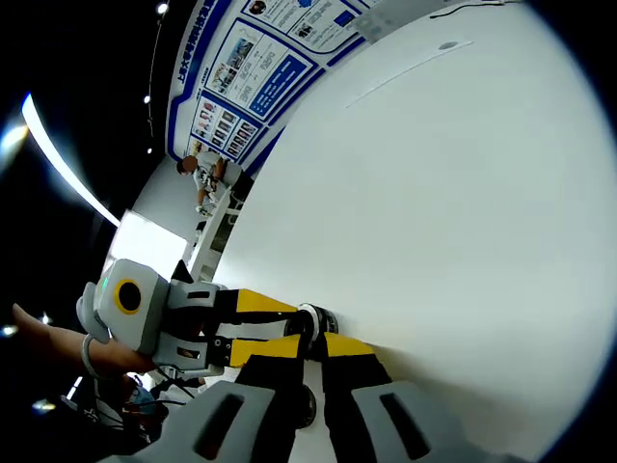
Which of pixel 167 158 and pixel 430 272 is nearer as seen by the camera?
pixel 430 272

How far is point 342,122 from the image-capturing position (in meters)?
0.31

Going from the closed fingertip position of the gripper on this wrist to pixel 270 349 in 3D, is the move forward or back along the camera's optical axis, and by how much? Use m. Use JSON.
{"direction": "back", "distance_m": 0.044}

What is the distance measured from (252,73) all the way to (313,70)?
2.340ft

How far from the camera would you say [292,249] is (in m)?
0.24

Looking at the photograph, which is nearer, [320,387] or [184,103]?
[320,387]

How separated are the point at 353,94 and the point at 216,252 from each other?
10.110 ft

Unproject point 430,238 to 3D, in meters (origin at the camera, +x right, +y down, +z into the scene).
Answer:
(0.072, 0.000, 0.110)

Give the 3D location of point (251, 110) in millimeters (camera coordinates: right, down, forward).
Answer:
(-801, -1675, 2211)

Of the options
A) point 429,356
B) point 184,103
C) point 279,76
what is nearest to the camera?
point 429,356

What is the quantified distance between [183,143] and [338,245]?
161.76 inches

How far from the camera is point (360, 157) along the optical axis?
0.22 metres

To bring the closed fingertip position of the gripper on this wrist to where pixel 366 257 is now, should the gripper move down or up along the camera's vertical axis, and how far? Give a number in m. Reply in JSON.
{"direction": "up", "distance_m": 0.048}

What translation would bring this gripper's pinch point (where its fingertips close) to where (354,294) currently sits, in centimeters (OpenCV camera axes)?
(2.6, -2.2, 1.4)

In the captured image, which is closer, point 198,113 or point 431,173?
point 431,173

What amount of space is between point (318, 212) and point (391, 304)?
0.14m

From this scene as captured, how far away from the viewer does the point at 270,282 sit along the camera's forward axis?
0.820 ft

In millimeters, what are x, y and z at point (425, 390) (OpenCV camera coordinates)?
(57, 76, 69)

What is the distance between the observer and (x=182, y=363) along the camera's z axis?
0.11 m

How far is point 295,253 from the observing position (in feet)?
0.77

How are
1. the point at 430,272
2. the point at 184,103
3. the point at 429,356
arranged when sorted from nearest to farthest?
the point at 429,356, the point at 430,272, the point at 184,103

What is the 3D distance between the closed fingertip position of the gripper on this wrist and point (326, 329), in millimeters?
5

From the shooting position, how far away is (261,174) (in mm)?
670

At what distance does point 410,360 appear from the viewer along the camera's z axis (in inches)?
3.37

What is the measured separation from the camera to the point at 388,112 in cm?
21.3

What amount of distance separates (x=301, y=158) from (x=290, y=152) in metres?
0.12

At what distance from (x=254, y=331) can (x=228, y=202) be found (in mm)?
1974
